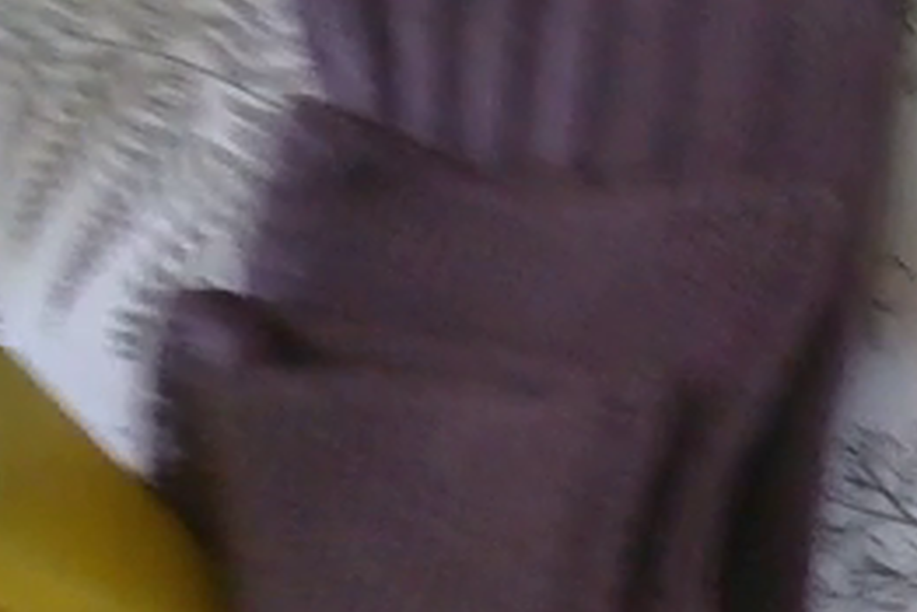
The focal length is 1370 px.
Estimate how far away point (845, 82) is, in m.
0.144
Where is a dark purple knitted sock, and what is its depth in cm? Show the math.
Pixel: (607, 26)
Edges: (294, 128), (863, 230)
Apparent size = sqrt((863 - 294)^2 + (230 - 128)^2) = 578 px
Actual size ≈ 6.7 cm
Depth = focal length * actual size / apparent size = 1370 * 6.7 / 578 = 15.9 cm
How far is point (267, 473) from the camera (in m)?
0.141
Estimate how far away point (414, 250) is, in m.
0.153
